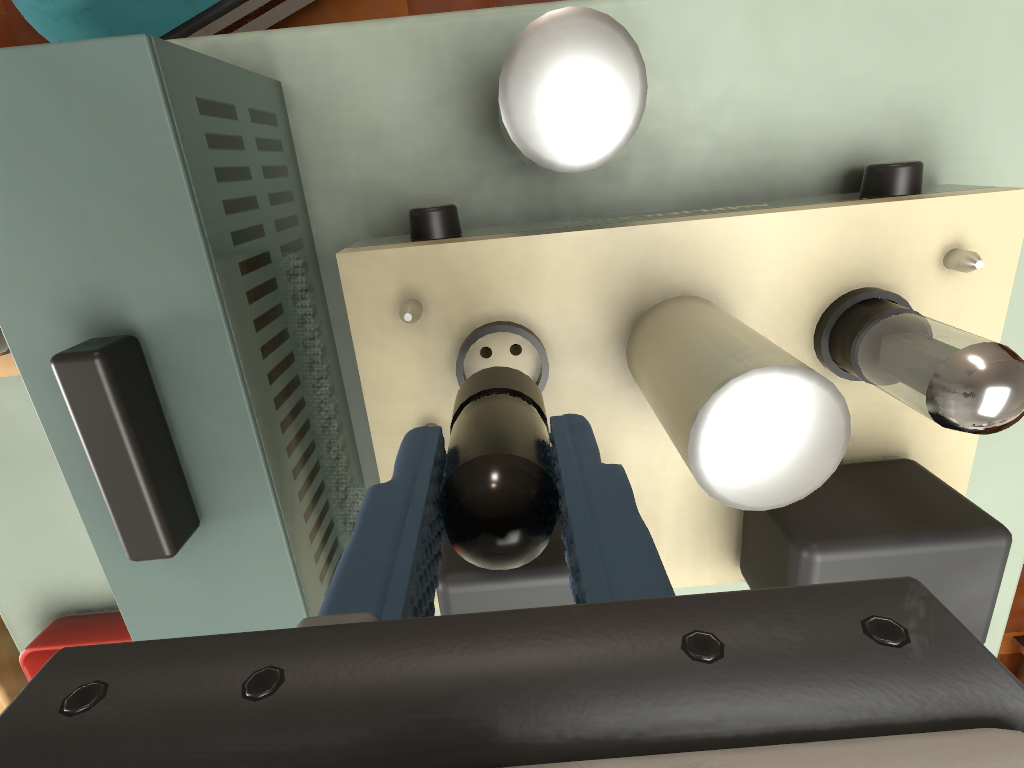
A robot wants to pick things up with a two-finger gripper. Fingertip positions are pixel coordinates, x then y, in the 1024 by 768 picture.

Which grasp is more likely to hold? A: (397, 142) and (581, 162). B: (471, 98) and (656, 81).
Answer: B

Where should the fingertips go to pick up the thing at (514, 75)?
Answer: [[501, 12], [619, 182]]

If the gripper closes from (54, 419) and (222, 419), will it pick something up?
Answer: Yes

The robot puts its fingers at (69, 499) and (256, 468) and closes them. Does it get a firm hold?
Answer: Yes

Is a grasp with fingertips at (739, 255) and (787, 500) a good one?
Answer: Yes

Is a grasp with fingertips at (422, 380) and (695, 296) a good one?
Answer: No

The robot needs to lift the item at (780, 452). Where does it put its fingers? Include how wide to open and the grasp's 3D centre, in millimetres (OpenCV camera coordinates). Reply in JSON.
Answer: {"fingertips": [[649, 466], [815, 326]], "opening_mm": 66, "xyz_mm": [68, 5, 183]}

